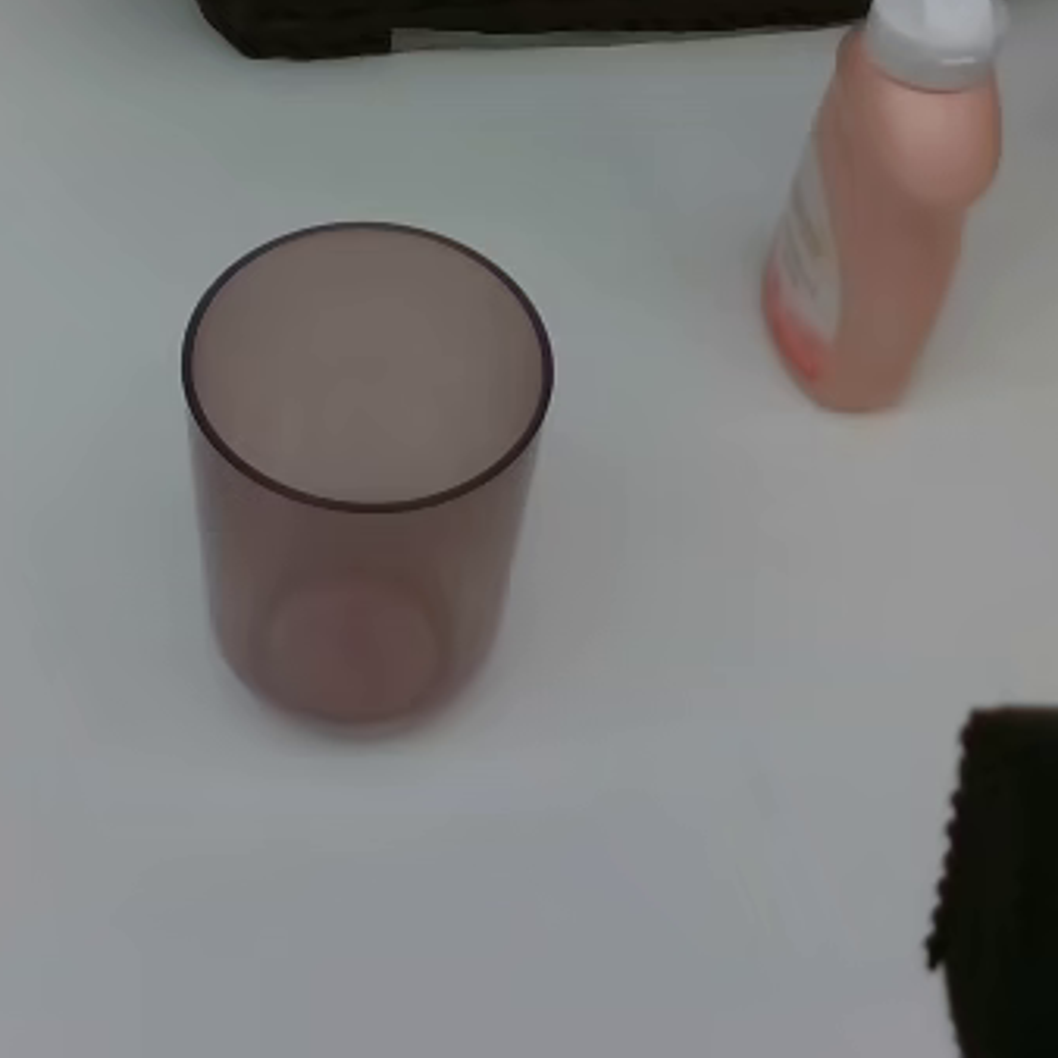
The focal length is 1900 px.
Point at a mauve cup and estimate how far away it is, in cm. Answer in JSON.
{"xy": [370, 464], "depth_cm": 41.3}
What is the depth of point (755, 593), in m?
0.44
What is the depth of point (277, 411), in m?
0.40
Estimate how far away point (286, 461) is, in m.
0.41
